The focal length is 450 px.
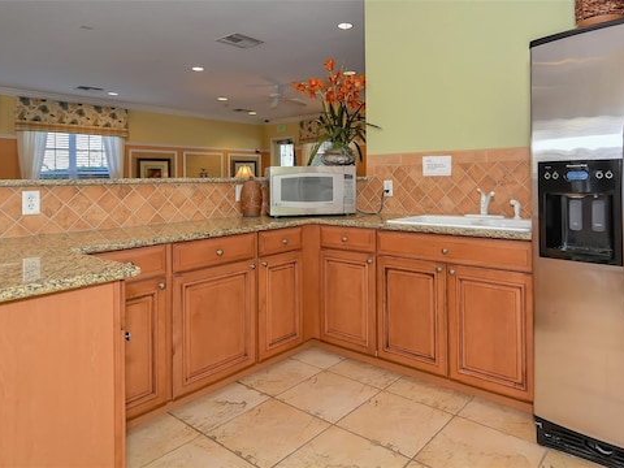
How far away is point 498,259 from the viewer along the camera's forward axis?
1.99 metres

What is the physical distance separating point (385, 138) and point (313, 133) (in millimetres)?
6286

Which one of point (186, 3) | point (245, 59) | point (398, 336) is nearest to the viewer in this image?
point (398, 336)

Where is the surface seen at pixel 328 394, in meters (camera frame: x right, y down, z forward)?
(0.09, 0.82, 2.29)

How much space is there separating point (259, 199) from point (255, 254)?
0.55 meters

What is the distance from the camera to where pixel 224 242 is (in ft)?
7.46

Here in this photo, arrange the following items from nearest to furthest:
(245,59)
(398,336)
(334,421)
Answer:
1. (334,421)
2. (398,336)
3. (245,59)

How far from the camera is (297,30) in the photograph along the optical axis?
420cm

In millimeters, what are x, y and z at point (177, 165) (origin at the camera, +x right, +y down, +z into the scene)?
(-2685, -1371, 9246)

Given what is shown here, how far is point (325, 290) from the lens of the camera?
2.72 m

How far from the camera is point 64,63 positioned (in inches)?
217

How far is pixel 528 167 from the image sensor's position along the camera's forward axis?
2.42 meters

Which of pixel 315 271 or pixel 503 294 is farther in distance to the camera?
pixel 315 271

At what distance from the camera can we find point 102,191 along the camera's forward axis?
232cm

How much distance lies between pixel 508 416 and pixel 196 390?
148cm

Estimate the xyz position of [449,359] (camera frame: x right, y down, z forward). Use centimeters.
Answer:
(69, 63, 221)

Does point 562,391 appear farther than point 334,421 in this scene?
No

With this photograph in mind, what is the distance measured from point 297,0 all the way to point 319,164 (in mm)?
1413

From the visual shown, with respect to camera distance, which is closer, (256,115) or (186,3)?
(186,3)

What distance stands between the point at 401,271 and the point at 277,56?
357cm

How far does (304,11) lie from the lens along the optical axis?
12.2 feet

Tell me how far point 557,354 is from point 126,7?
3926mm

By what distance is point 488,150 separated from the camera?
2576mm
